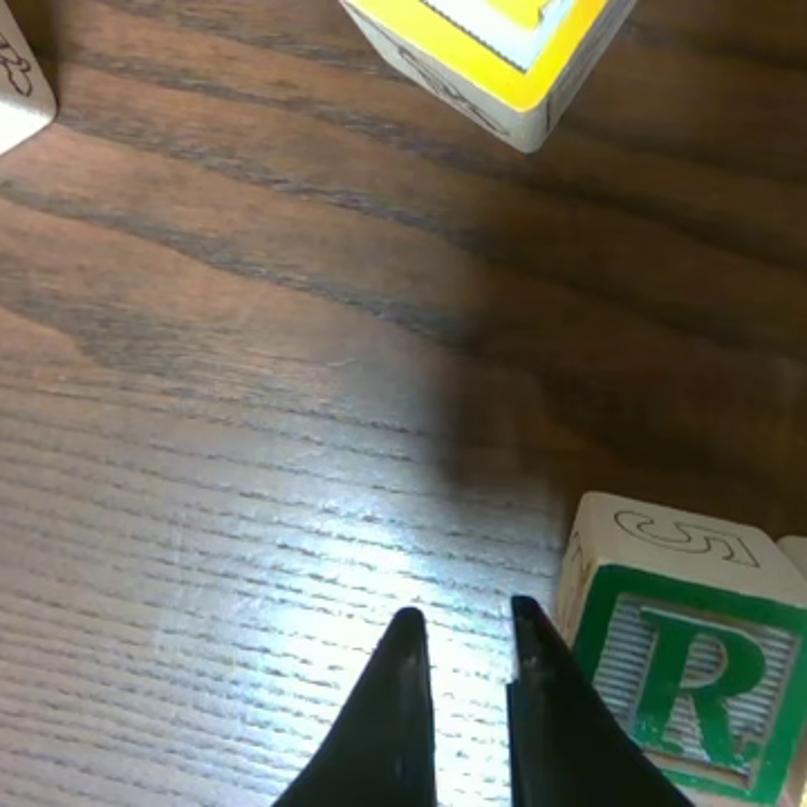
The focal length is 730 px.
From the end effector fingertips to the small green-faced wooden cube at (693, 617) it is 3 cm.
